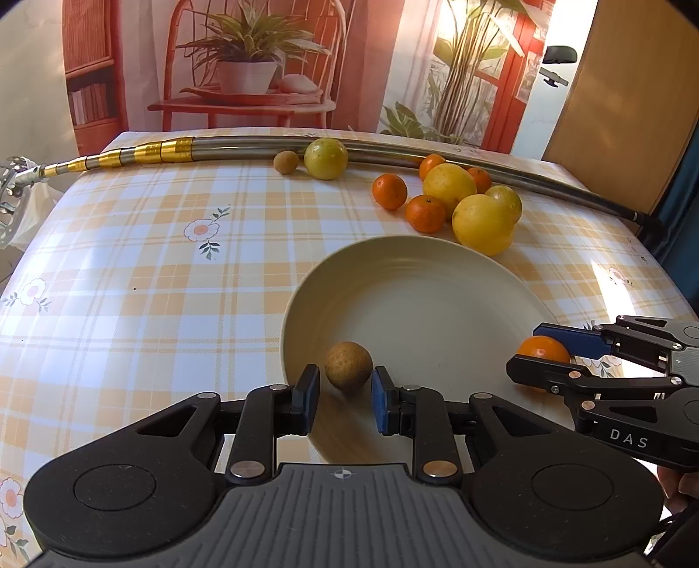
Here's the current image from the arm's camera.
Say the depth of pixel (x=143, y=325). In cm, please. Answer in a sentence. Measured from the camera, pixel (x=143, y=325) is 17.9 centimetres away.
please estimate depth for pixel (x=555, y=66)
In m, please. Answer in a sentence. Relative to the camera, pixel (x=555, y=66) sits at a depth of 0.636 metres.
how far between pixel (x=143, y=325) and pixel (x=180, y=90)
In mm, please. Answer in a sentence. Pixel (x=143, y=325) and pixel (x=180, y=90) sit about 670 millimetres from each other.
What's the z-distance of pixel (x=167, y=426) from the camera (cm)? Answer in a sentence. The distance between the lens and pixel (x=167, y=426) is 7.4 centimetres.
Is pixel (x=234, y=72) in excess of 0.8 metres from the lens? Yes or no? No
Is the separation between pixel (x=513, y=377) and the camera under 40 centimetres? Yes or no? Yes
